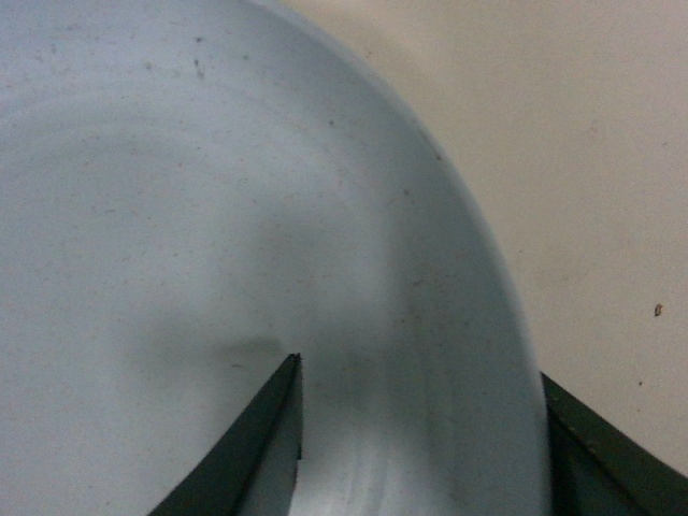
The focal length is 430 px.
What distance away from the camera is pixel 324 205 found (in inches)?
4.18

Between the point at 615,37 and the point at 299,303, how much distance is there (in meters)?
0.103

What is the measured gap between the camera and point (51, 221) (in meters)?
0.116

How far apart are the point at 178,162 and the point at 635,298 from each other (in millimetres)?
120

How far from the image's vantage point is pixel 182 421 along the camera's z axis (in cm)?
10.9

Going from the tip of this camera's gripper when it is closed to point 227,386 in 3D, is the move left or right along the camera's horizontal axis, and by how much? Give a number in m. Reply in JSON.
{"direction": "left", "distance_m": 0.037}

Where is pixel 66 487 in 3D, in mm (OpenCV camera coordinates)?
(-73, 59, 112)

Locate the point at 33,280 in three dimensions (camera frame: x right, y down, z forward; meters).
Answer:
(-0.085, 0.005, 0.116)

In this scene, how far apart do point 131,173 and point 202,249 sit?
0.029 metres

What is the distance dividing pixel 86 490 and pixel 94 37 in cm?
11.6

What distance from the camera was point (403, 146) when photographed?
102 millimetres

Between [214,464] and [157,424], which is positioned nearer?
[214,464]

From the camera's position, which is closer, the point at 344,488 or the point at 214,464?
the point at 214,464

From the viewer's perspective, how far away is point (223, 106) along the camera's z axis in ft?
0.352

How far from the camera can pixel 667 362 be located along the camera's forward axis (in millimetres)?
101

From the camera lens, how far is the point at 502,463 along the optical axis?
3.51 inches

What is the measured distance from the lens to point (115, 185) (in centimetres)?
11.4

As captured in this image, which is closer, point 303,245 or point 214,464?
point 214,464

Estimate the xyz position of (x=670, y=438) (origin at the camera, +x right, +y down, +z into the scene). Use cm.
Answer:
(7.7, 4.1, 10.0)

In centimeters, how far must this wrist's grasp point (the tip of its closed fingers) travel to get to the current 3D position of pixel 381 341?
0.5

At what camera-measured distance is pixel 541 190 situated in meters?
0.106

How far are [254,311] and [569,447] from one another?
74 millimetres

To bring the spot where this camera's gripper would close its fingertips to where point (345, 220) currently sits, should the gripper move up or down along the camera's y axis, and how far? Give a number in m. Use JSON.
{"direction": "up", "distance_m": 0.033}

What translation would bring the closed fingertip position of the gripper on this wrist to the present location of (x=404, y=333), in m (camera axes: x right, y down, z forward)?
(0.006, -0.006, 0.002)
